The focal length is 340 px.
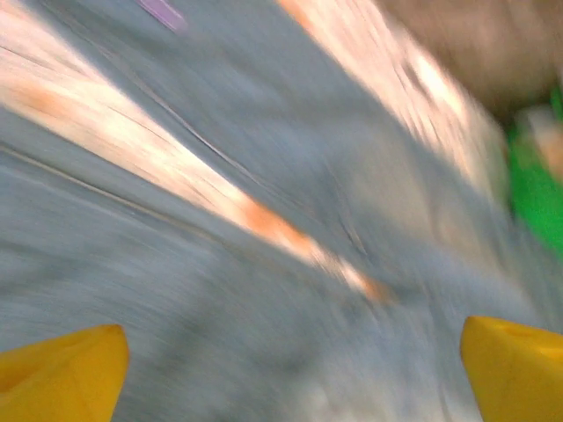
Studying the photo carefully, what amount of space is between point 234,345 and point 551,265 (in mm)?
605

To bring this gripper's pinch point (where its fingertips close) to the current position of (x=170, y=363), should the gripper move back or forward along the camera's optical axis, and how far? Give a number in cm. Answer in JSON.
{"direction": "forward", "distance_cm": 13.3}

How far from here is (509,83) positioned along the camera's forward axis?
578 mm

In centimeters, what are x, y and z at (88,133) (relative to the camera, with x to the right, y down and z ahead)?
(-13.5, -5.4, 23.3)

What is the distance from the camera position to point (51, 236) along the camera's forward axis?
20.7 centimetres

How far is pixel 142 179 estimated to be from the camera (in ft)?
0.806

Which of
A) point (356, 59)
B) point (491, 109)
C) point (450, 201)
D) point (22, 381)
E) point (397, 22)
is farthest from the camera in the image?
point (491, 109)

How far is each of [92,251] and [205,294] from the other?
0.265 feet

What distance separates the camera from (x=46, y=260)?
20.3 cm

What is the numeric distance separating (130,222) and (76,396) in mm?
174

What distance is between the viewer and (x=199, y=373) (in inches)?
9.27

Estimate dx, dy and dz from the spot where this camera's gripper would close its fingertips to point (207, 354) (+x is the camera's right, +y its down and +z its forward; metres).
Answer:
(-0.057, 0.067, 0.148)

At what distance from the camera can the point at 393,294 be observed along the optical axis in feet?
1.179

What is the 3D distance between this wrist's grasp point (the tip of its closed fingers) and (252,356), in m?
0.184

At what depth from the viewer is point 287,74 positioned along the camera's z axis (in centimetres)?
35.0

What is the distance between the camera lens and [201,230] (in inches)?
10.26

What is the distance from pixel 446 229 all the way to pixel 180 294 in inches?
13.71

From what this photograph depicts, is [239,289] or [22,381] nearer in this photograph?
[22,381]

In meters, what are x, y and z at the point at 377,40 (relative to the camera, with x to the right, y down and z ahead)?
(0.126, -0.230, 0.458)

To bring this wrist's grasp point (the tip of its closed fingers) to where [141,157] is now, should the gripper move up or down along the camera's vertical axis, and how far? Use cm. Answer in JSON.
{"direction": "up", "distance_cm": 7.4}

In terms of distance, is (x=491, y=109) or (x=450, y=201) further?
(x=491, y=109)

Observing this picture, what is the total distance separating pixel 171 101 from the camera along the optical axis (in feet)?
0.893

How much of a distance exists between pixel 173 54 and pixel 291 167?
139 millimetres

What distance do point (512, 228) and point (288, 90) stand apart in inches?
17.33

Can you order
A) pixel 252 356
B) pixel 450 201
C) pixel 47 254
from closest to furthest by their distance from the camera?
pixel 47 254, pixel 252 356, pixel 450 201

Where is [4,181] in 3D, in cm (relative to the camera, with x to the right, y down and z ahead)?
(-16.6, -1.8, 20.1)

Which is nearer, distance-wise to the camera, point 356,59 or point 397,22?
point 356,59
